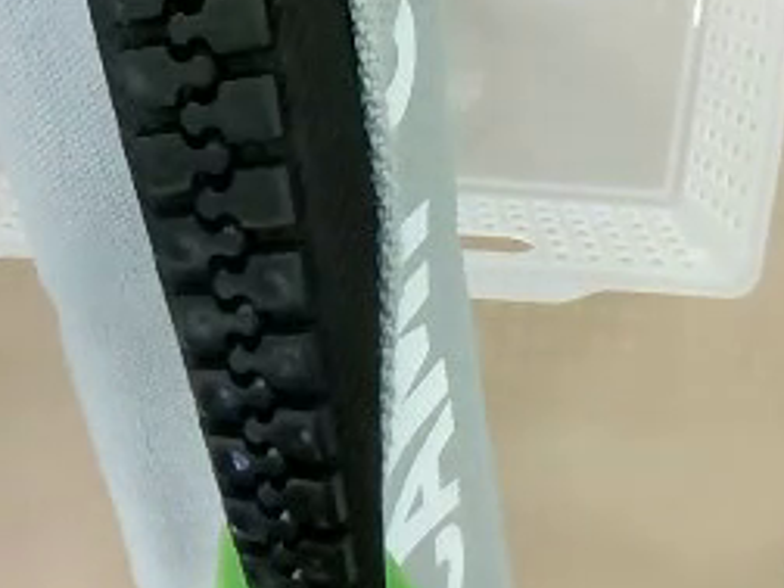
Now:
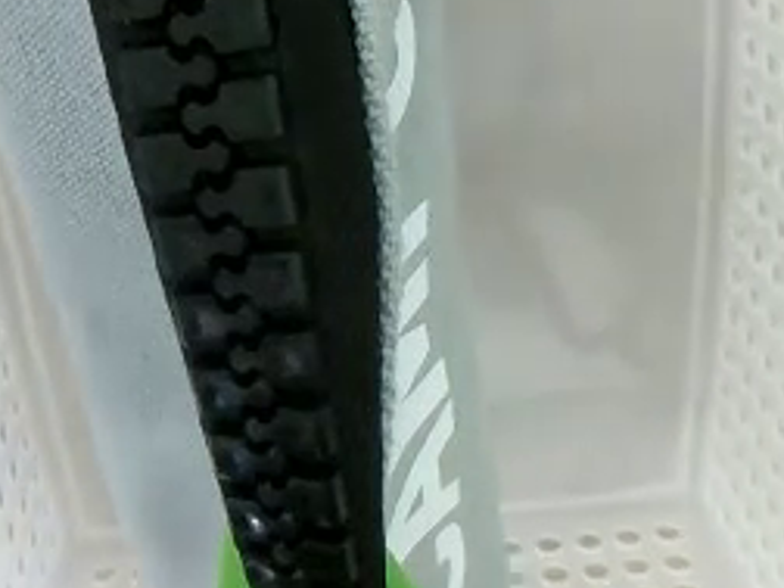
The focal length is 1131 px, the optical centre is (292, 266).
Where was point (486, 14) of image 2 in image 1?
out of view
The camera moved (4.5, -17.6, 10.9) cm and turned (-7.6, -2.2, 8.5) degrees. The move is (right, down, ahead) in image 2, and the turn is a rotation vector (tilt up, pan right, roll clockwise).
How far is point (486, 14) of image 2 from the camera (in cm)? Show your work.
In image 1: out of view, so can't triangulate
Depth: about 25.8 cm
